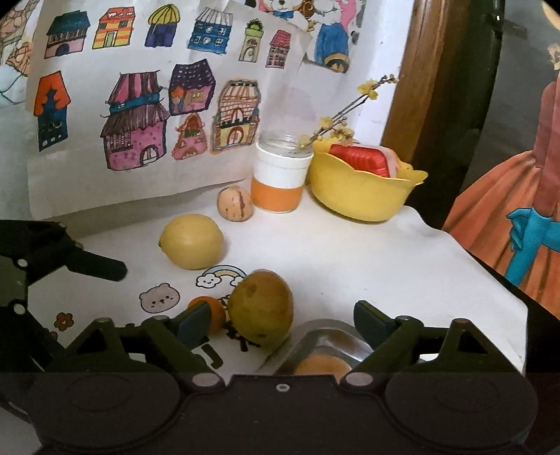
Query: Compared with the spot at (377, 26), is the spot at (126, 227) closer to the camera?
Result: Yes.
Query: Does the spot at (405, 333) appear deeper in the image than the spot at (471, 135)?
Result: No.
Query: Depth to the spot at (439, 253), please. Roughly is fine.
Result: About 38 centimeters.
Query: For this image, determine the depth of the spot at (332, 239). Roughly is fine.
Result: About 36 centimeters.
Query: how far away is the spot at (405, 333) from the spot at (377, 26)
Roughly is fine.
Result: About 59 centimeters.
